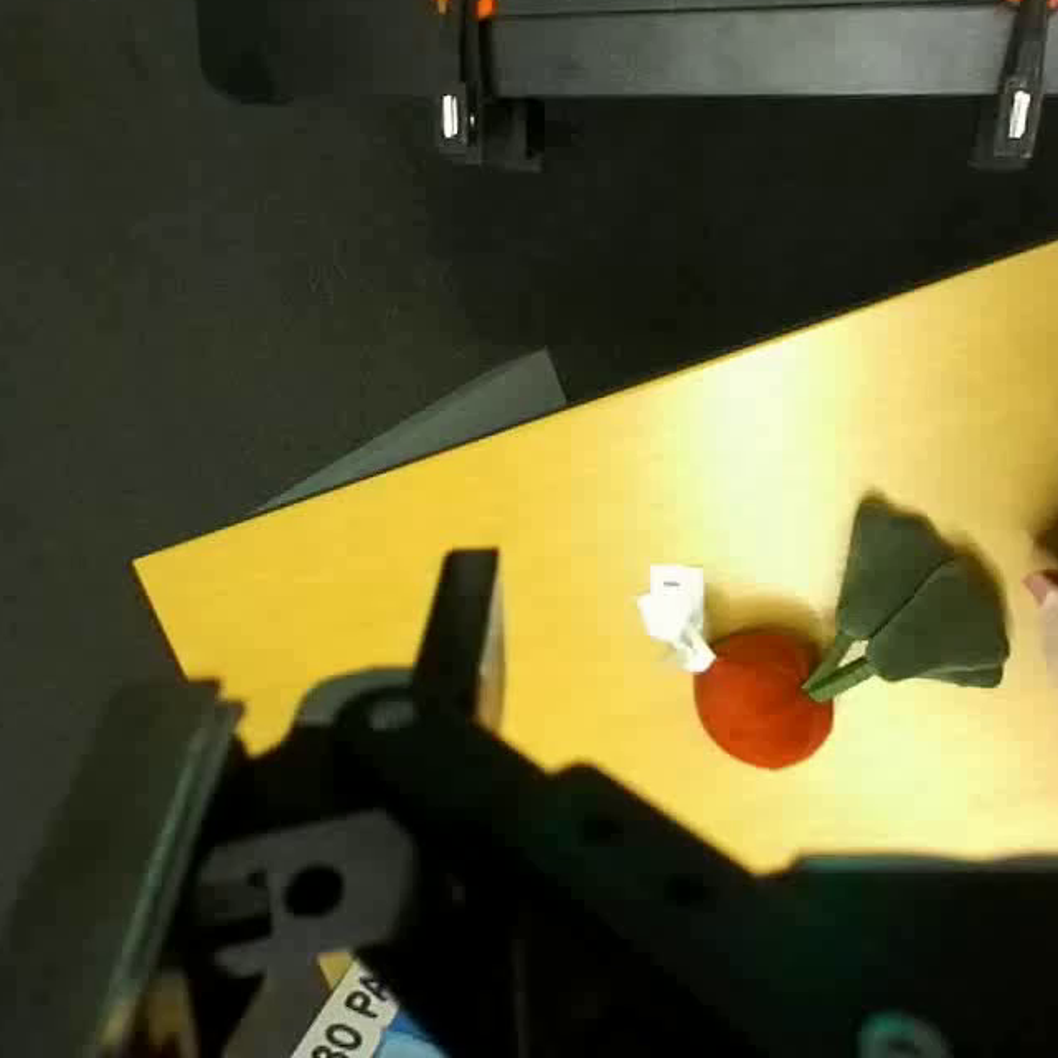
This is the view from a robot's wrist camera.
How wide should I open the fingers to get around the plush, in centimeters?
~6.6 cm
